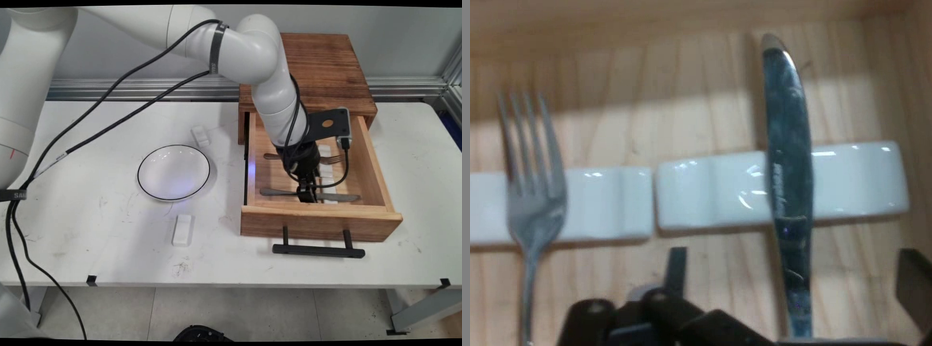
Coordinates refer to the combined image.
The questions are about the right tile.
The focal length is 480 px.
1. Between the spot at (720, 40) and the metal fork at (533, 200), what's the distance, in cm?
Close to 11.3 centimetres.
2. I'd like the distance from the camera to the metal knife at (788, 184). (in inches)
Roughly 8.1 inches.
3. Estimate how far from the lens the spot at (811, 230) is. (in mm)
Roughly 209 millimetres from the viewpoint.
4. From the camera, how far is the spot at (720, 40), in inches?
Depth: 9.1 inches.
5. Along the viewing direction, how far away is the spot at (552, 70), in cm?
It's 23.5 centimetres away.
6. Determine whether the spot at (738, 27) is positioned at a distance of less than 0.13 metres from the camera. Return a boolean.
false
